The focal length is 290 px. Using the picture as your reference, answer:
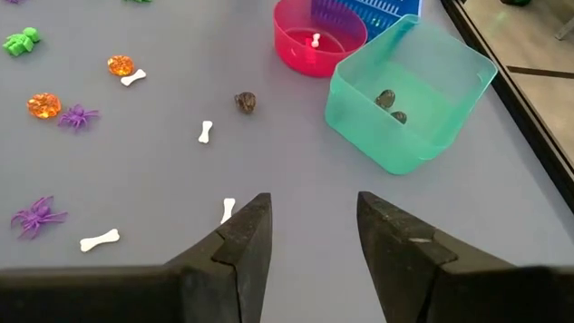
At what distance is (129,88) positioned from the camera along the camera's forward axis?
0.299m

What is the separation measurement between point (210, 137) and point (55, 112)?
14.0cm

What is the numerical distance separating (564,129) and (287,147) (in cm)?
222.5

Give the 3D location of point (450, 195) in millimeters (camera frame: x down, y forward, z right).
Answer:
(36, 309, 172)

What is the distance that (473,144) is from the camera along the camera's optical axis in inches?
14.13

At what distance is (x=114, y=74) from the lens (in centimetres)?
30.4

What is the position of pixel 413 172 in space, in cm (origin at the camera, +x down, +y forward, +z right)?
(1.2, 31.5, 13.6)

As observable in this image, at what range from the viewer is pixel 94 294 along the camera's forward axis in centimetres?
3.5

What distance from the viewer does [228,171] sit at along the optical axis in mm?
271

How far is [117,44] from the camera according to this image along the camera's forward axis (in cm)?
32.8

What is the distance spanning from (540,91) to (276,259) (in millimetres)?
2455

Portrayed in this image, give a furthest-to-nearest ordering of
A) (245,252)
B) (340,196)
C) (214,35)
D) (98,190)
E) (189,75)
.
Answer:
(214,35) > (189,75) > (340,196) > (98,190) > (245,252)

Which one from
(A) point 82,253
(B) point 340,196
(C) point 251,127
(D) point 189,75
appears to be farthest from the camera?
(D) point 189,75

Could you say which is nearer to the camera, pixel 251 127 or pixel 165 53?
pixel 251 127

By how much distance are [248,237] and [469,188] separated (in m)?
0.325

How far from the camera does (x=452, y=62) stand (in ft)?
1.200

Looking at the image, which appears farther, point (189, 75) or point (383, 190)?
point (189, 75)

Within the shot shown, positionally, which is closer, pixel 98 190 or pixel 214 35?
pixel 98 190

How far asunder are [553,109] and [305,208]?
7.642 feet

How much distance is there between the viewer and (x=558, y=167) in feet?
1.149

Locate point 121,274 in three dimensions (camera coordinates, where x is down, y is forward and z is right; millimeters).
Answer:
(14, 35, -20)

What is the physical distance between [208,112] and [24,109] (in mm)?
162

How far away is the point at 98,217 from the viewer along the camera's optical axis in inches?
8.94
